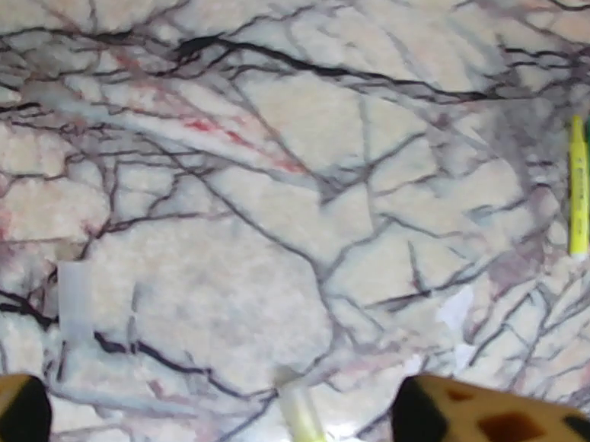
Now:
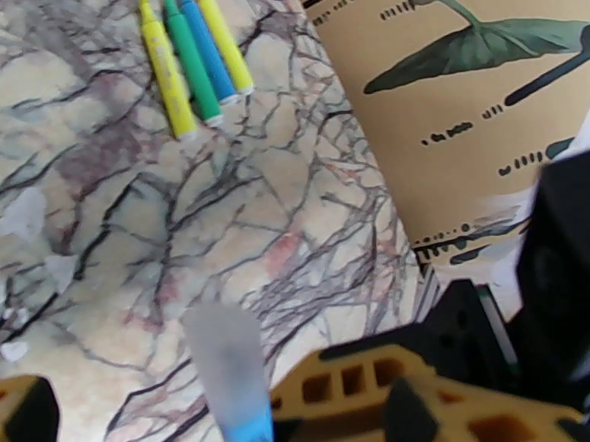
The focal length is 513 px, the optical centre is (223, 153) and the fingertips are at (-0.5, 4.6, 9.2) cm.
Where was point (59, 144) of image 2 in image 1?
[496, 249]
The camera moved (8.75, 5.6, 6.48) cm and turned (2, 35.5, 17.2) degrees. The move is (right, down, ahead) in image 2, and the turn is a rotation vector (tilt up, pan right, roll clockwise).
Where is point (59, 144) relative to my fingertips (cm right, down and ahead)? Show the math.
In image 1: (496, 249)
Lens distortion: too large to triangulate
Depth by eye ≈ 29.6 cm
Right of the camera ≈ -9.8 cm
Down from the camera ≈ -0.6 cm
From the fingertips = (right, down, depth) - fingertips = (-9.8, -0.6, 29.6) - (-0.5, 4.6, 9.2) = (-9.3, -5.2, 20.4) cm
If I closed now, would that point be between the fingertips? no
